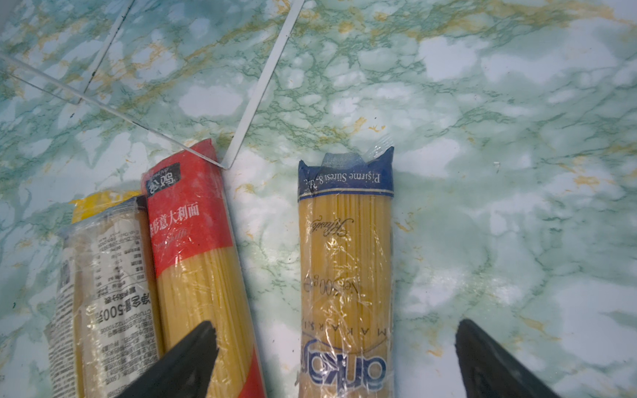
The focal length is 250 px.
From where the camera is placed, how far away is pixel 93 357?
0.183 m

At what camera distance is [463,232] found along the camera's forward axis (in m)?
0.170

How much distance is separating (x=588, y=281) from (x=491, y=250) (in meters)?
0.053

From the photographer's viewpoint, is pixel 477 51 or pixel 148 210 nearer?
pixel 477 51

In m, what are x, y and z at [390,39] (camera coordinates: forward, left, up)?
(0.221, -0.067, 0.138)

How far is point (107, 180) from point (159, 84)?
123mm

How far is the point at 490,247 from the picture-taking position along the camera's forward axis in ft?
0.535

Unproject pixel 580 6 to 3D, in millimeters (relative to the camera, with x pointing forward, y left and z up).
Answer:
(174, -202, 140)

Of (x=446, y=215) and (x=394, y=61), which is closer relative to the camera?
(x=446, y=215)

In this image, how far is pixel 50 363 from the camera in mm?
188

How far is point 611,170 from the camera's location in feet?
0.487

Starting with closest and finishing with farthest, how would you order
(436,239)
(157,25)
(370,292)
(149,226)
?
(370,292), (436,239), (149,226), (157,25)

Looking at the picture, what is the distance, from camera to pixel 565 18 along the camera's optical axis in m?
0.176

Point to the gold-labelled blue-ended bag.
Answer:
[345,269]

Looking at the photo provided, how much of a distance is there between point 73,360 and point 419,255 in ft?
0.817

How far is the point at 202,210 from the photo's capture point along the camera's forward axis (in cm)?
21.2

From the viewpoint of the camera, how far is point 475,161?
177 mm

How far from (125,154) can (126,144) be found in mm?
12
